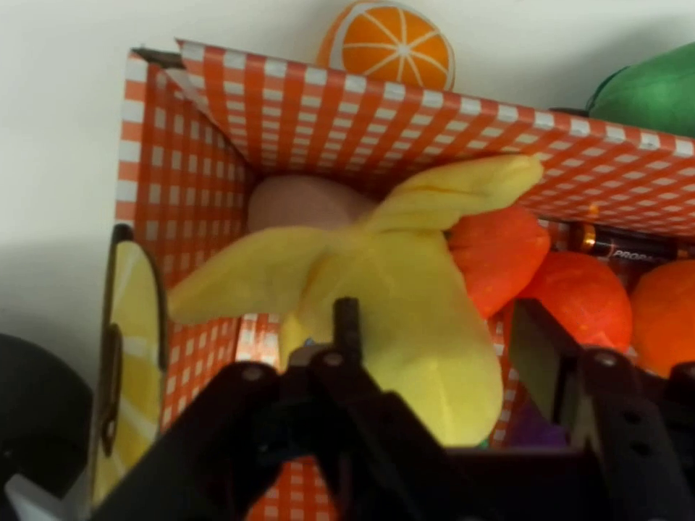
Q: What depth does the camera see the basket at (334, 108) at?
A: Roughly 15.1 centimeters from the viewpoint.
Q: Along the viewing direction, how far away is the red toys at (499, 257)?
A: The red toys at (499, 257) sits about 18.5 centimeters away.
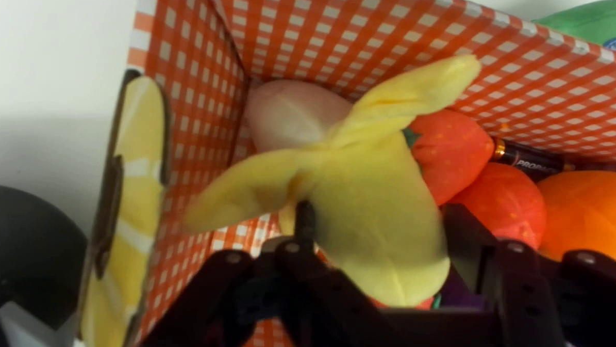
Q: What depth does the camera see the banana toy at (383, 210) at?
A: Roughly 15.2 centimeters from the viewpoint.
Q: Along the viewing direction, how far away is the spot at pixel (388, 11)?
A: The spot at pixel (388, 11) sits about 12.9 centimeters away.
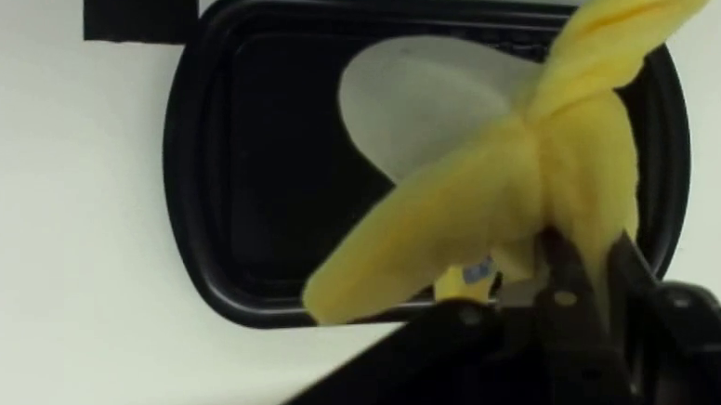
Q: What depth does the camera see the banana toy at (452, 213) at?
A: Roughly 15.7 centimeters from the viewpoint.
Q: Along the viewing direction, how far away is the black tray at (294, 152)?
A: The black tray at (294, 152) sits about 34.1 centimeters away.
